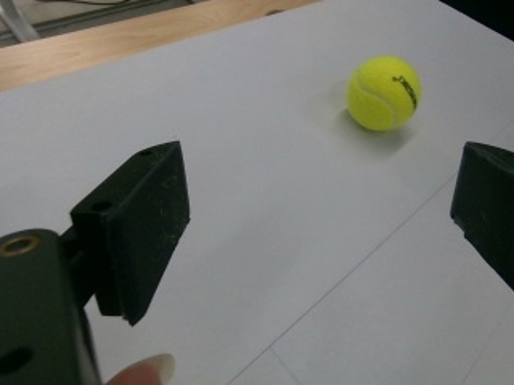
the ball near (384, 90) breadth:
0.06 meters
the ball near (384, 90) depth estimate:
0.29 meters
